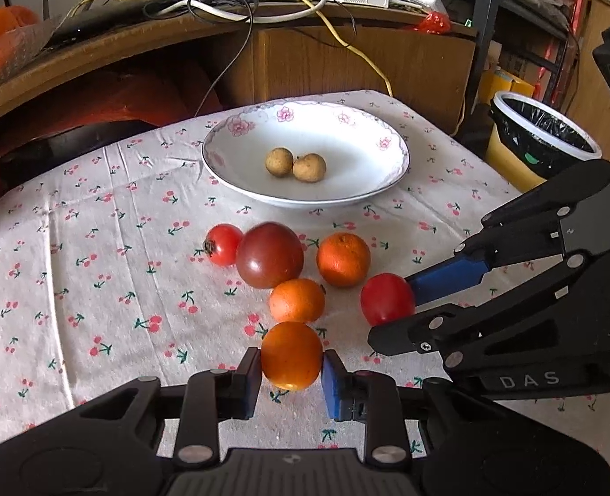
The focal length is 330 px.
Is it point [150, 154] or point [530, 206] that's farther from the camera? Point [150, 154]
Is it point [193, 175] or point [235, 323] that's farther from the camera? Point [193, 175]
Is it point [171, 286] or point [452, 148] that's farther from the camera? Point [452, 148]
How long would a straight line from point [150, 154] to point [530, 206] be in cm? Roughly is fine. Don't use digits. Thirty-three centimetres
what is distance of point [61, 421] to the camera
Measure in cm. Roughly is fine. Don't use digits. Five centimetres
